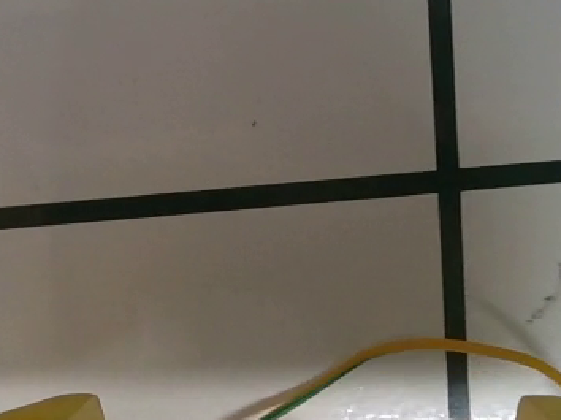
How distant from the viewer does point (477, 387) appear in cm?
11.4

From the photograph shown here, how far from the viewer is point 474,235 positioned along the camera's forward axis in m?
0.109

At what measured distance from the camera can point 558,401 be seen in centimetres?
8.6

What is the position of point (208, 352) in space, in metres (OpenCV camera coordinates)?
(-0.013, 0.026, 0.115)

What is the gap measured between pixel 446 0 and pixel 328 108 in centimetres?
2.6

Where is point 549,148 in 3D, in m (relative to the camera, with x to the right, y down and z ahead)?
(0.046, -0.011, 0.106)

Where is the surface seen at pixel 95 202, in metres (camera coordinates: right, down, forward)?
(-0.032, -0.001, 0.111)

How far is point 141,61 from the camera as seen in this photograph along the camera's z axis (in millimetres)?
106

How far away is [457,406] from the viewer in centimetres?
11.5

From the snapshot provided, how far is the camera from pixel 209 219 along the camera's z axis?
111 millimetres

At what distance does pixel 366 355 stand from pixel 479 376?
2.1 centimetres

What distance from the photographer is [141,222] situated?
11.2 cm

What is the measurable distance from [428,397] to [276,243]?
0.132 ft

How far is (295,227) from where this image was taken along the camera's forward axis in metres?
0.110

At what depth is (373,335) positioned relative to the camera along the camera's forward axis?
11.3cm

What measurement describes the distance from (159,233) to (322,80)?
0.129ft
